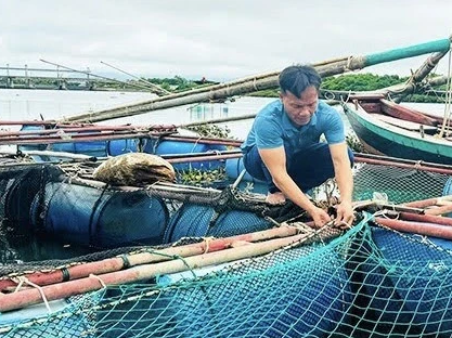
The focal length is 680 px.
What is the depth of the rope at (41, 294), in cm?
294.9
